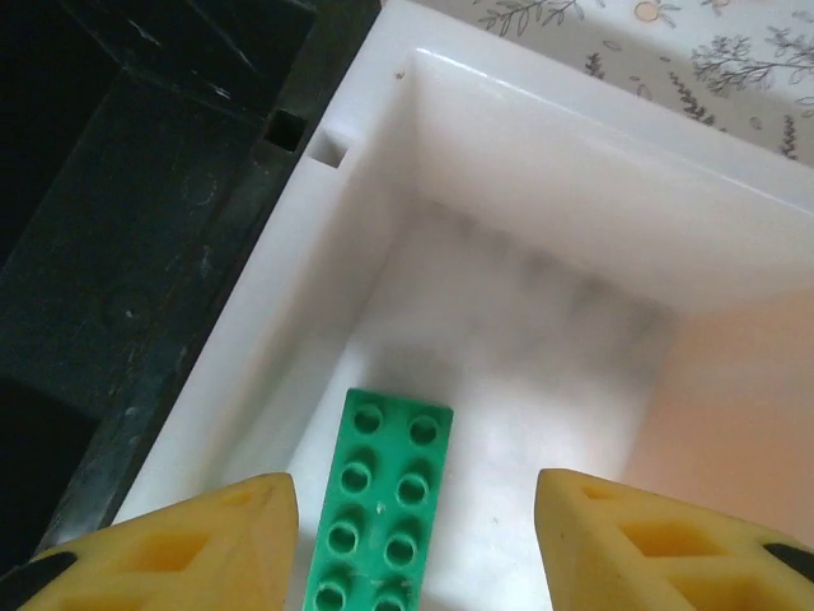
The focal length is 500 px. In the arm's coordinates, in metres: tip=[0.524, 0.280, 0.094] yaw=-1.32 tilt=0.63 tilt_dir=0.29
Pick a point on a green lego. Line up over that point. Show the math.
Green lego: at (379, 503)
Going straight down, the gripper lands at: (419, 463)
Offset right in the picture: about -0.012 m
Offset up in the picture: about -0.010 m
Picture right, in the arm's axes = (cos(yaw), sin(yaw)) = (cos(-1.32), sin(-1.32)) = (0.248, -0.969)
Picture up, in the arm's axes = (-sin(yaw), cos(yaw)) = (0.969, 0.248)
Move = offset right * picture right + offset up * picture up = -0.012 * (0.248, -0.969) + (-0.010) * (0.969, 0.248) = (-0.013, 0.009) m
Goal = tip + move = (0.524, 0.280) + (-0.013, 0.009) = (0.511, 0.289) m
Distance to move = sqrt((-0.013)^2 + 0.009^2) = 0.016 m
Lined up to begin with (within 0.02 m)? 0.016 < 0.02, so yes
